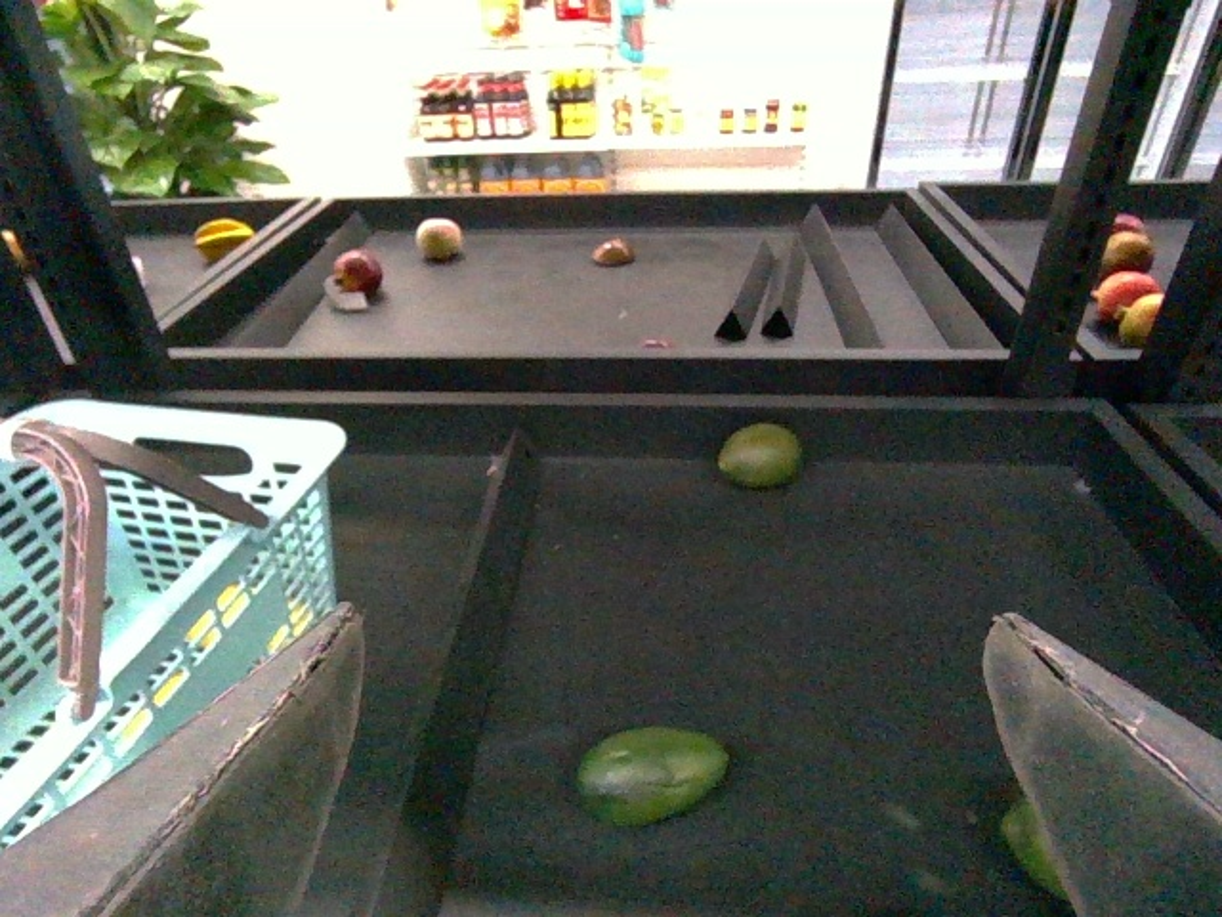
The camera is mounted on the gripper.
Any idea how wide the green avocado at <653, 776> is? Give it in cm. 5.9cm.
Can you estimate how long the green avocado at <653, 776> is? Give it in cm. 10.0cm.
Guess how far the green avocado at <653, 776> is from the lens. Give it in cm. 49.6cm.
